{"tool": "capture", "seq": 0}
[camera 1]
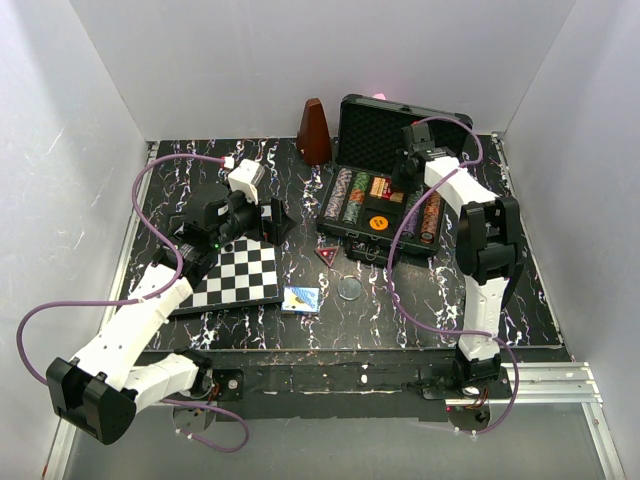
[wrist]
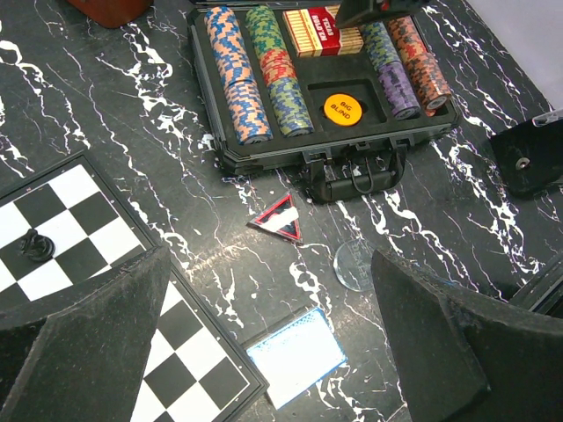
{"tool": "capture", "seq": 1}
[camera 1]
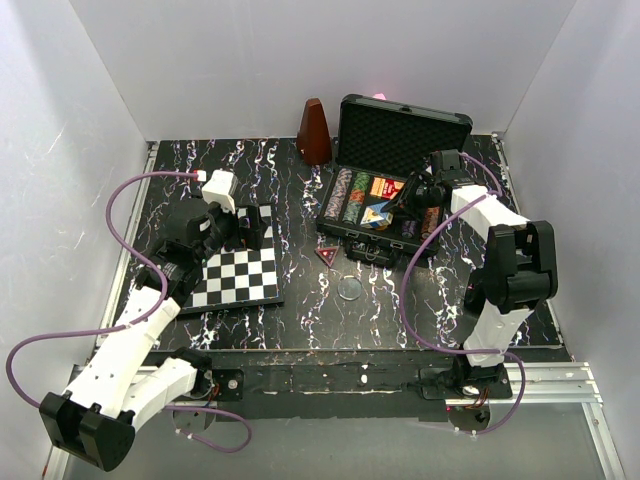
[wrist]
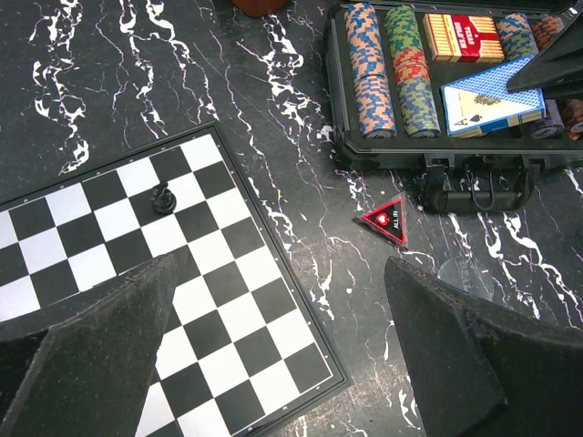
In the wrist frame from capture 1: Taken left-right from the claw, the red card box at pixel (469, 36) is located 230 millimeters to the right.
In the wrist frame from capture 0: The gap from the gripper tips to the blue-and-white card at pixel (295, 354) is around 244 millimeters.
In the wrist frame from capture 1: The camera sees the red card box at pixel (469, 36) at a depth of 438 millimeters.
